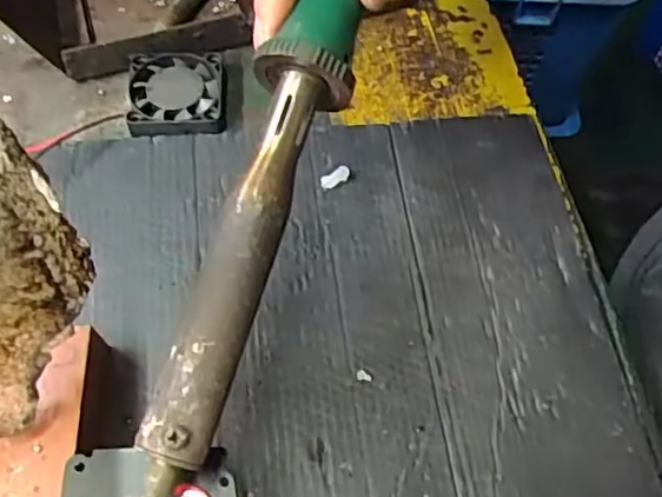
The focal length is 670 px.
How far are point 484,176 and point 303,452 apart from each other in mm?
134

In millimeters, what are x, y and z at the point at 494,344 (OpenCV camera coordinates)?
(60, 35, 247)

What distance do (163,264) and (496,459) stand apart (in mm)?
140

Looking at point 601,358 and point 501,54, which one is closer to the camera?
point 601,358

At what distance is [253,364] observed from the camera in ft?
0.793

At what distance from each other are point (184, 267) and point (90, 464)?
0.080 m

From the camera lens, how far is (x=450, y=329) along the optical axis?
0.819 ft

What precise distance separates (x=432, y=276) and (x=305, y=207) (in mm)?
57

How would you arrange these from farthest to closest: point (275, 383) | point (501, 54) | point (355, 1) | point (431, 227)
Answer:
point (501, 54)
point (431, 227)
point (275, 383)
point (355, 1)

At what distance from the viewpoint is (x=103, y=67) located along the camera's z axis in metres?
0.301

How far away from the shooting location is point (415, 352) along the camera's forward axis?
245 millimetres

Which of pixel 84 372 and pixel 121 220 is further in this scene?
pixel 121 220

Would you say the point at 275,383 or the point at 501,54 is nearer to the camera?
the point at 275,383

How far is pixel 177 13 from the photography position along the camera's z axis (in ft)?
1.017

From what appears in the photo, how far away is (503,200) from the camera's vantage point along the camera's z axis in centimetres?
27.3

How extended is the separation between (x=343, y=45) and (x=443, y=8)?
0.137 metres

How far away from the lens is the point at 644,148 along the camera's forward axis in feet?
3.900

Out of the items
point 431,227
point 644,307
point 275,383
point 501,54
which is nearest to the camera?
point 275,383

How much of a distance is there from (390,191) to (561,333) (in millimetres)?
86

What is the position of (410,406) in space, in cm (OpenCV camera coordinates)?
(2.8, 5.5, 23.6)

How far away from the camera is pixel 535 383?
240 millimetres

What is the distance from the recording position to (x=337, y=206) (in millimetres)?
272

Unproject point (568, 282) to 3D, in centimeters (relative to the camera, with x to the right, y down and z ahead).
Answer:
(9.1, 1.3, 25.8)
